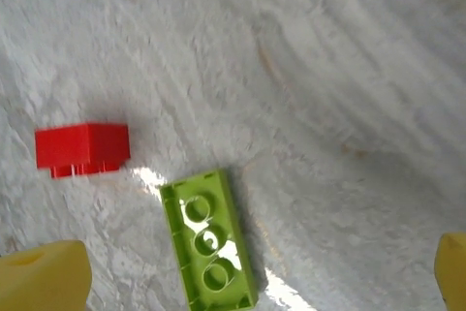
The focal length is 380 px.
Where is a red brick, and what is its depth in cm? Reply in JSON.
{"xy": [82, 147], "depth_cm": 17.3}
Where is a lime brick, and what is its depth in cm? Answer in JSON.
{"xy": [208, 242], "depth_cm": 17.9}
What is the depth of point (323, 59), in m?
0.181
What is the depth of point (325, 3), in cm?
18.3
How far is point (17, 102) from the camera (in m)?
0.224
